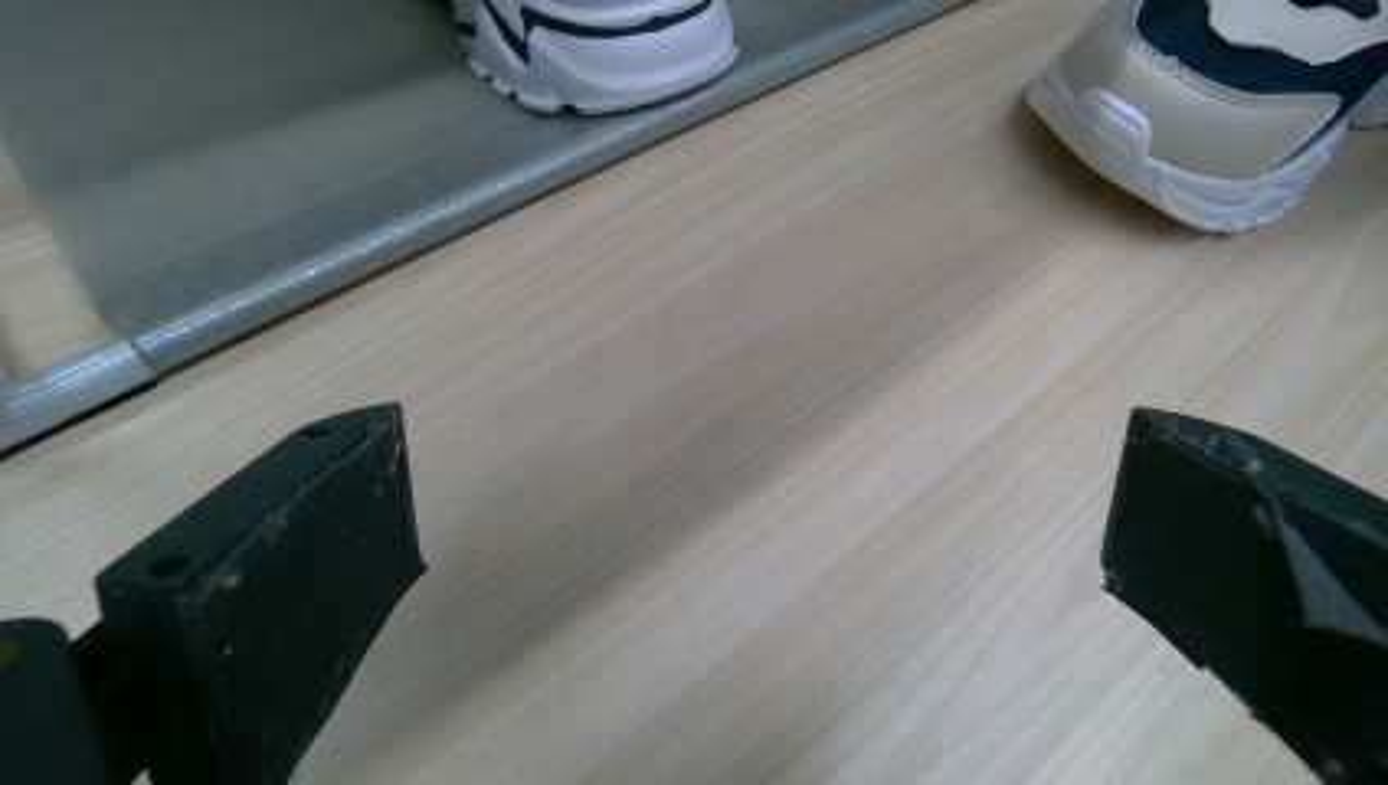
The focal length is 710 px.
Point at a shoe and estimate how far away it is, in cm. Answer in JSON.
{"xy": [594, 57], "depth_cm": 20.6}
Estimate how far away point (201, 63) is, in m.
0.222
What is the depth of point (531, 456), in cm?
16.6
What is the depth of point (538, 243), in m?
0.201
